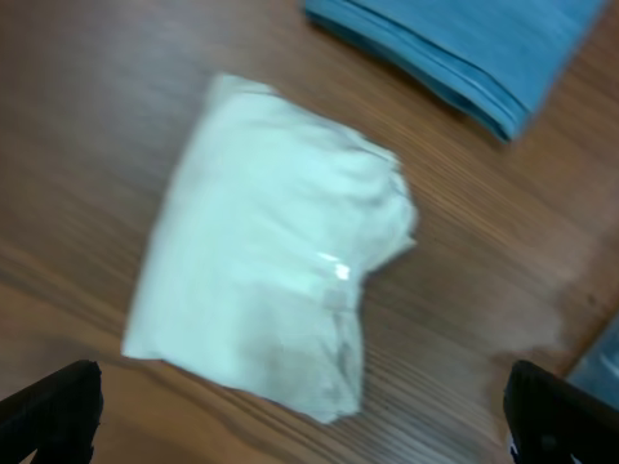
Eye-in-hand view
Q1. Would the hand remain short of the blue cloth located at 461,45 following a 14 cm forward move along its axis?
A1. yes

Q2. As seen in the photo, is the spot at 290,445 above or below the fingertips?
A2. In the photo, the spot at 290,445 is below the fingertips.

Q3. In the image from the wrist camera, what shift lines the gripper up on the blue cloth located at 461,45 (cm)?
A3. The move is 9.7 cm right and 6.3 cm up.

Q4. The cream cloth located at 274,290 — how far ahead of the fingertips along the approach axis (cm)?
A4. The cream cloth located at 274,290 is 14.5 cm ahead.

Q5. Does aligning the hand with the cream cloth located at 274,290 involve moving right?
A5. no

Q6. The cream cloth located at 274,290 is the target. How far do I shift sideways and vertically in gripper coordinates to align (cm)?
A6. The sideways and vertical offset from the gripper's axis to the cream cloth located at 274,290 is 2.0 cm left and 7.3 cm down.

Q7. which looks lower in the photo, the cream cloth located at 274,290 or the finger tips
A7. In the photo, the finger tips appear lower than the cream cloth located at 274,290.

